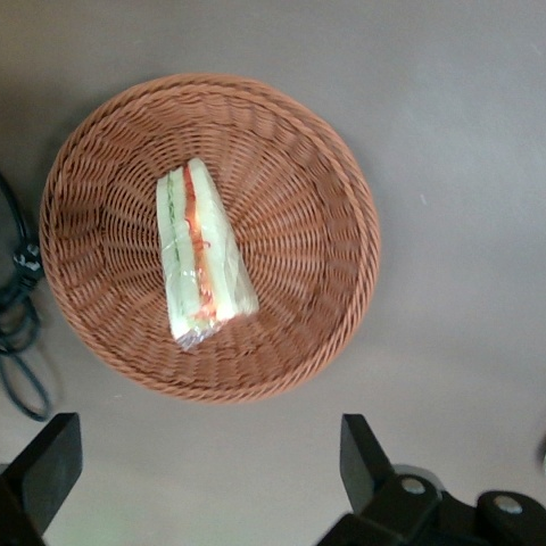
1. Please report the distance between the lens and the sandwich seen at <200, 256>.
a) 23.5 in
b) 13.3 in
b
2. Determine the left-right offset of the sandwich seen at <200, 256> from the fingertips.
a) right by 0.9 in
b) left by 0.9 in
b
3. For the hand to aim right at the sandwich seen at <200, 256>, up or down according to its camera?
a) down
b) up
b
